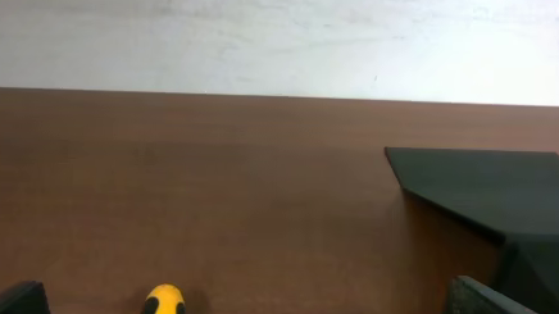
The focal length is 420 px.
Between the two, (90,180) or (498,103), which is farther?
(498,103)

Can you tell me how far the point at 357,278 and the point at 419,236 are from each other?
0.275ft

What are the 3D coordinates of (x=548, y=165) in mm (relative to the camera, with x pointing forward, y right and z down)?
(493, 304, 10)

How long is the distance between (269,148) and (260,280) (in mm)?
203

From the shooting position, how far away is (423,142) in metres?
0.527

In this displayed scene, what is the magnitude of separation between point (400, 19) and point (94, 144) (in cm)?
43.1

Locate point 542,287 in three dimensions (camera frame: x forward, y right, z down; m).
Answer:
(0.233, 0.141, 0.070)

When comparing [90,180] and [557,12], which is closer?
[90,180]

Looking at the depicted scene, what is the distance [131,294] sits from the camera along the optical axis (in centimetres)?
30.1

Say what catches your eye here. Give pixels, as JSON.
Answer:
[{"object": "container", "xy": [555, 210]}]

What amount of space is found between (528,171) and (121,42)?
21.42 inches

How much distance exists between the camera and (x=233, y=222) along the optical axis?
0.377 metres

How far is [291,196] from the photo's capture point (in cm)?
41.7

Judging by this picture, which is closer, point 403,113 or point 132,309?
point 132,309

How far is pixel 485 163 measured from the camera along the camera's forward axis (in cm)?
49.1

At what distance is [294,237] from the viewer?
0.365 meters

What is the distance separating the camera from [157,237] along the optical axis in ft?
1.160

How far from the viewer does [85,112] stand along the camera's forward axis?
0.550m
